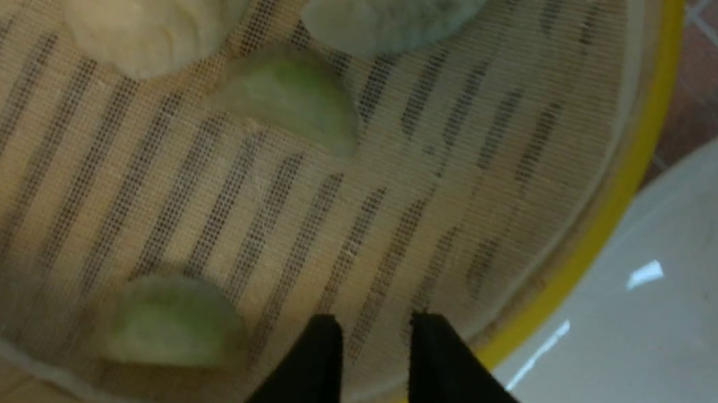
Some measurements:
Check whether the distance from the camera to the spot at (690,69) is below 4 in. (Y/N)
N
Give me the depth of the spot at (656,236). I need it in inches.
8.5
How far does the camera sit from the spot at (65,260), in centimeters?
18.4
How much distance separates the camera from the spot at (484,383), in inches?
3.5
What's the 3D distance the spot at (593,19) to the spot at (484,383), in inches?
5.6
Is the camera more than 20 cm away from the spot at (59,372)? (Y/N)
N
